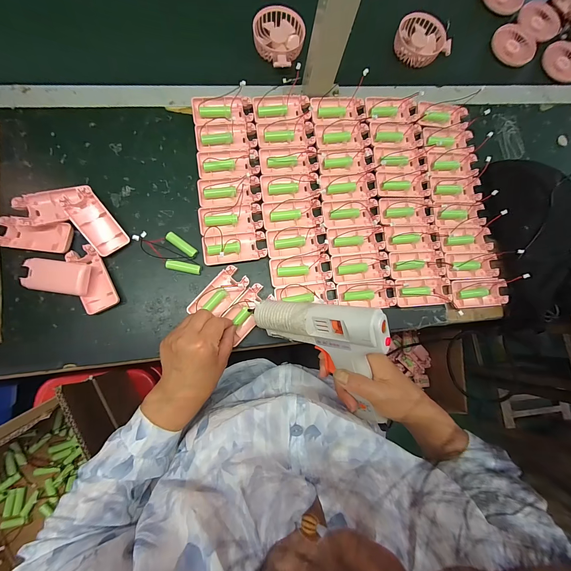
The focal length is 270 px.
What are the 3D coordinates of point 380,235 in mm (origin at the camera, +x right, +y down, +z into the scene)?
(158, -83, 448)

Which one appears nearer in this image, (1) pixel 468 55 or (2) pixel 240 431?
(2) pixel 240 431

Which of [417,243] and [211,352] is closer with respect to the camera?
[211,352]

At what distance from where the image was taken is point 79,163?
416mm

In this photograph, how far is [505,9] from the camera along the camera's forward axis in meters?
0.54

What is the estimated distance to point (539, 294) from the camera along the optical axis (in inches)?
16.55

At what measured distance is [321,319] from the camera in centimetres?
30.3

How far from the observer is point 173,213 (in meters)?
0.42

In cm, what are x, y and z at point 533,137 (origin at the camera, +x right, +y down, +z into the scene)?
(46.2, -27.5, 50.3)

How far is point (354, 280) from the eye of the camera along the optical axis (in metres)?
0.43

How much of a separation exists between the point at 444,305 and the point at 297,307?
0.921 ft

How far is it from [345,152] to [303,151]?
72 mm

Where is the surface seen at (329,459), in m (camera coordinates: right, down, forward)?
(0.046, 0.183, 0.284)

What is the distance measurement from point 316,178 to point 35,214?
413 millimetres

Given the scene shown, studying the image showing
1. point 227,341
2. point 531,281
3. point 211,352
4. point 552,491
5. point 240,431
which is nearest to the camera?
point 240,431

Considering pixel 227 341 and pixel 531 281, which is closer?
pixel 227 341

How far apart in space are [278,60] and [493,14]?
0.46 meters

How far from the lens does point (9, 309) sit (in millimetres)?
376

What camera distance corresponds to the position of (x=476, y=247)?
464mm

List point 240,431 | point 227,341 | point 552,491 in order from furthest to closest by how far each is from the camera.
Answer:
point 552,491
point 227,341
point 240,431

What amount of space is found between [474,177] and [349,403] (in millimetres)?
436

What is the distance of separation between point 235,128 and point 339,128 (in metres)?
0.17

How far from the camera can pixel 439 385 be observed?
3.355ft
